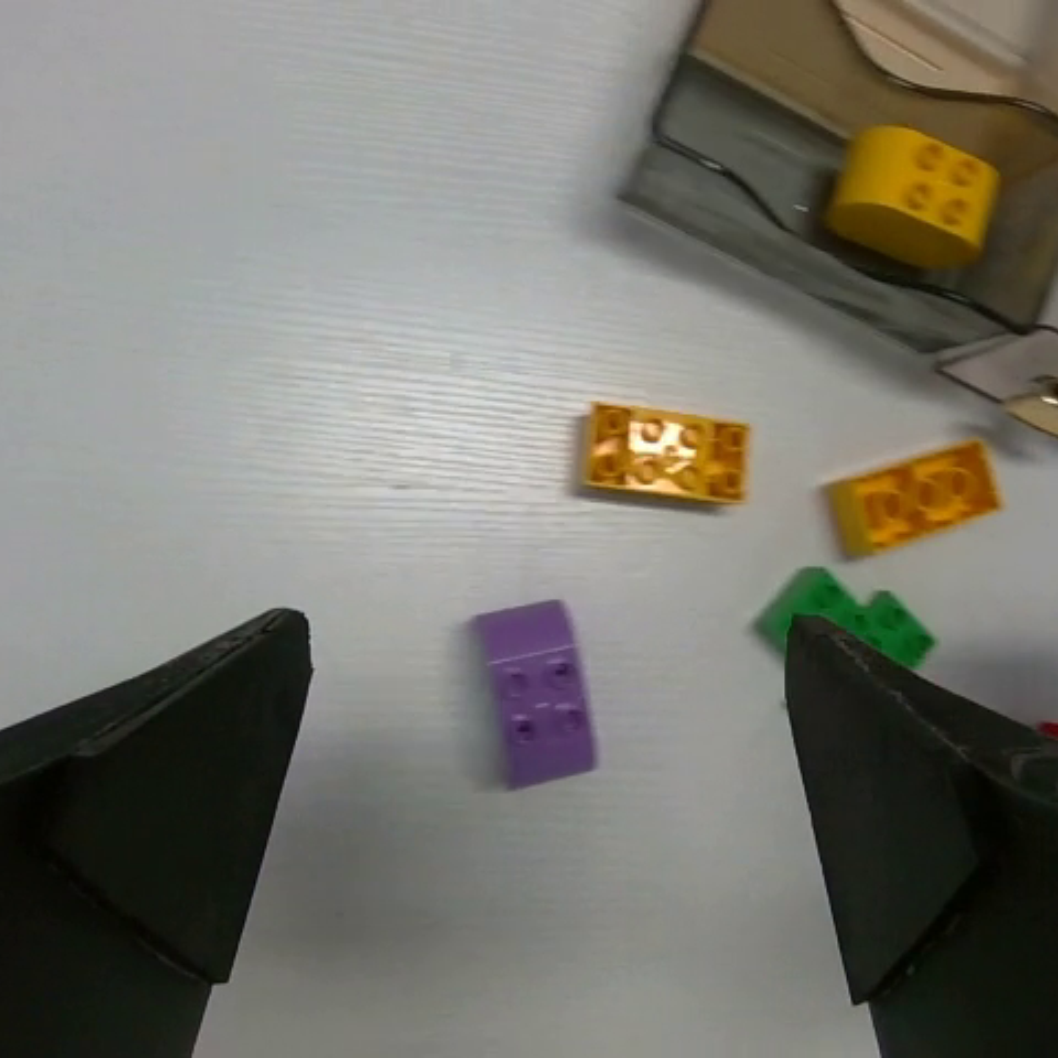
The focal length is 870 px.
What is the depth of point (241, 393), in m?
0.31
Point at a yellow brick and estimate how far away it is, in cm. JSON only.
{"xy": [915, 199], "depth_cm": 32.6}
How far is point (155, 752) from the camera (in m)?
0.10
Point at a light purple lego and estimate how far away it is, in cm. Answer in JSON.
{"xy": [530, 644], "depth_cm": 29.1}
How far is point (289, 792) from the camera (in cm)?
30.8
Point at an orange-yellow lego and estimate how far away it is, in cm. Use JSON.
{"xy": [642, 450], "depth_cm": 32.5}
